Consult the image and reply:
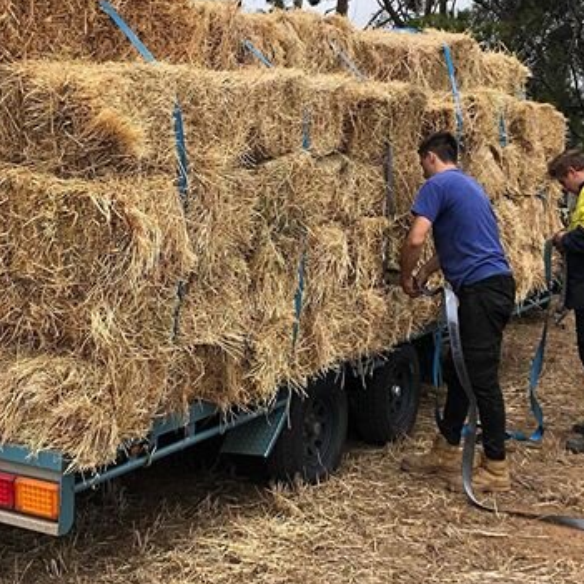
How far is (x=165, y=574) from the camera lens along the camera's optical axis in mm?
4601

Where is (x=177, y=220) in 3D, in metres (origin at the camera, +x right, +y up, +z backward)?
(-0.46, 0.29, -4.06)

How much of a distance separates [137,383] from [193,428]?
0.76 m

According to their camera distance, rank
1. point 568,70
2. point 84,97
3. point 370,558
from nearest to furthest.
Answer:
point 84,97 → point 370,558 → point 568,70

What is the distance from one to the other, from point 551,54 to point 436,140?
21395 mm

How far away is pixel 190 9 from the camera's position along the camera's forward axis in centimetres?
529

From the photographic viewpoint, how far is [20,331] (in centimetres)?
402

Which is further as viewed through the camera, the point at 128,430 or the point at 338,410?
the point at 338,410

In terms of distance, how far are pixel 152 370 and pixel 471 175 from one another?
383 cm

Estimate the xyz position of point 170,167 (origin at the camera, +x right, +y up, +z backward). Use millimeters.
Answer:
(-497, 510, -4110)

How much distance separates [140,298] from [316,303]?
155 centimetres

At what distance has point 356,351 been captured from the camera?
5777mm

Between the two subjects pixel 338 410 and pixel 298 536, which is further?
pixel 338 410

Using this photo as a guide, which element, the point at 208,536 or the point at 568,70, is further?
the point at 568,70

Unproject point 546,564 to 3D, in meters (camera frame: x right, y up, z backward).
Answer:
(1.18, -1.26, -4.92)

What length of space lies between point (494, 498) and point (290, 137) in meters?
2.36

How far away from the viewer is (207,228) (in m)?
4.35

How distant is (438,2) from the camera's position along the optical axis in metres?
24.1

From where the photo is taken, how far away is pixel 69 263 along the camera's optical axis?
12.6ft

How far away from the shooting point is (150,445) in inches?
169

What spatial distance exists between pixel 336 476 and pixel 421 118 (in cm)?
235

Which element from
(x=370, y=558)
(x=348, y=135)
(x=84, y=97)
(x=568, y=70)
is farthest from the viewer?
(x=568, y=70)

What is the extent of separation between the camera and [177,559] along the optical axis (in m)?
4.71
